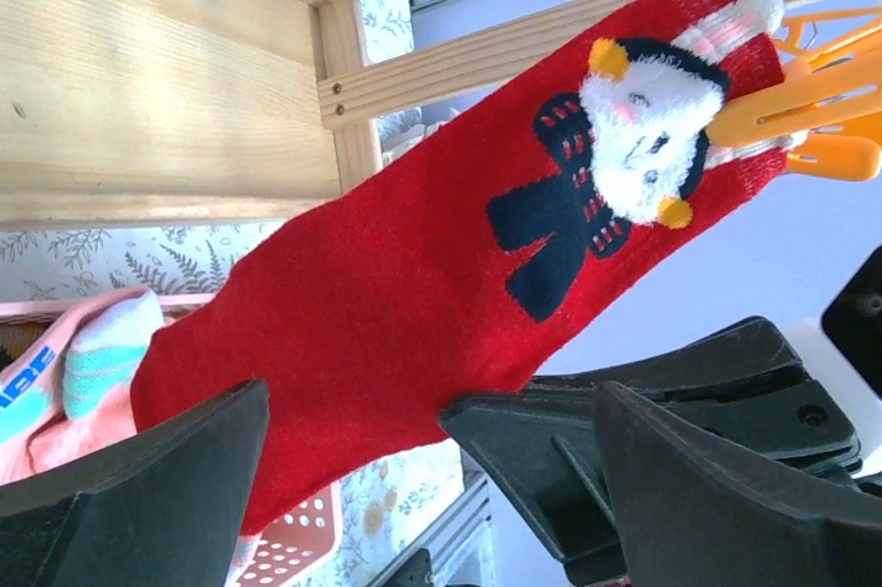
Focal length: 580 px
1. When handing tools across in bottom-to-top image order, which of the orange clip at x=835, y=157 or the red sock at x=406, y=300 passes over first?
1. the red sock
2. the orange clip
1. the red sock
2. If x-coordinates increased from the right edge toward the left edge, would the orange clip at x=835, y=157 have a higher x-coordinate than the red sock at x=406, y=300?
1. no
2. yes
1. no
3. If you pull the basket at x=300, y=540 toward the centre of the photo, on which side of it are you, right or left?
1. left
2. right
2. right
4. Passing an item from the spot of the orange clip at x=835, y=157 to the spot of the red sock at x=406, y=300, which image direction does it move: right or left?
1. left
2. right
1. left
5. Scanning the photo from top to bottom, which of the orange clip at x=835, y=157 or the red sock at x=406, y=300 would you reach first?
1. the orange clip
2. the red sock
1. the orange clip
